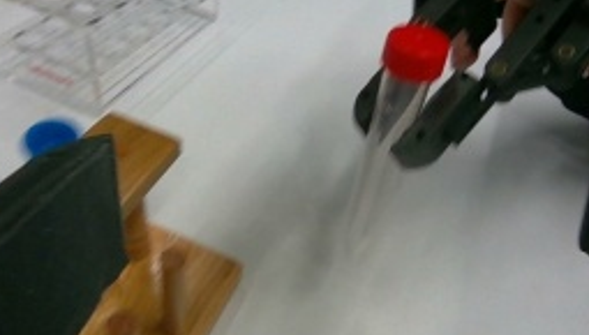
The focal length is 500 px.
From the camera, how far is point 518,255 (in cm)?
29.7

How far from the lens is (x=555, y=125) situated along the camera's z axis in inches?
15.37

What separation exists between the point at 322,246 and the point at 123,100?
0.174 m

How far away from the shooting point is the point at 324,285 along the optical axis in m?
0.268

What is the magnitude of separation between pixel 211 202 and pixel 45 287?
0.752 ft

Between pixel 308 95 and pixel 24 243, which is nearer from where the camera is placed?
pixel 24 243

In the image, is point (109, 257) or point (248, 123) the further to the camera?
point (248, 123)

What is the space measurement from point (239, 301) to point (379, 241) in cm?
8.8

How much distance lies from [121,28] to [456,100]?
0.298m

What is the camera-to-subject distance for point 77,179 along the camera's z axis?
7.5 cm

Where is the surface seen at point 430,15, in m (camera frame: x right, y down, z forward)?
(0.054, -0.060, 0.193)

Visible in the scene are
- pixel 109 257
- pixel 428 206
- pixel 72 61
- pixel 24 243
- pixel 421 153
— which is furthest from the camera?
pixel 72 61

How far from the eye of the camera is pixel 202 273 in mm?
247

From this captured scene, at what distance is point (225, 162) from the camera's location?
1.049ft

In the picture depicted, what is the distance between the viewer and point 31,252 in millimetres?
65

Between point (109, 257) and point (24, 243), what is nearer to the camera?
point (24, 243)

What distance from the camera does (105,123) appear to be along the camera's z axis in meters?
0.209

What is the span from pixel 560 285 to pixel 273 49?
26.9 centimetres

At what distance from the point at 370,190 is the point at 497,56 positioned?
6.8 cm

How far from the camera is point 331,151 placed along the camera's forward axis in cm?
34.0

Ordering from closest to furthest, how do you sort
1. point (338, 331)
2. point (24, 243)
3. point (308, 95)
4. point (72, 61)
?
point (24, 243) < point (338, 331) < point (72, 61) < point (308, 95)

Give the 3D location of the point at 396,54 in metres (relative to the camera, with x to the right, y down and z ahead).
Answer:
(0.033, -0.037, 0.159)

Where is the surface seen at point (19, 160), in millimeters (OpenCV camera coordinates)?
(-163, -4, 300)
